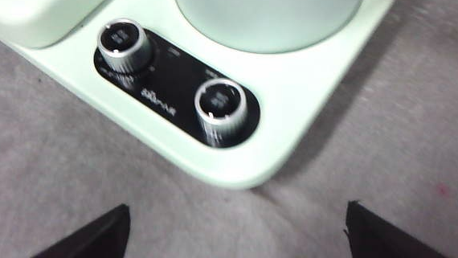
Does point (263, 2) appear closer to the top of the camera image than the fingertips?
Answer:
Yes.
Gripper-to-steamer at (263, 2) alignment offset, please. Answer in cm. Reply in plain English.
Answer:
Lining up the fingers on the steamer at (263, 2) means moving them 1.5 cm right and 6.4 cm up.
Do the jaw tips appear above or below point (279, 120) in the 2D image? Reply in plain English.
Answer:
The jaw tips appear below point (279, 120) in the 2D image.
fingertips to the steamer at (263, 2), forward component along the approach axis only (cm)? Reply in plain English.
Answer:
The fingertips would draw level with the steamer at (263, 2) after a forward move of 12.9 cm.
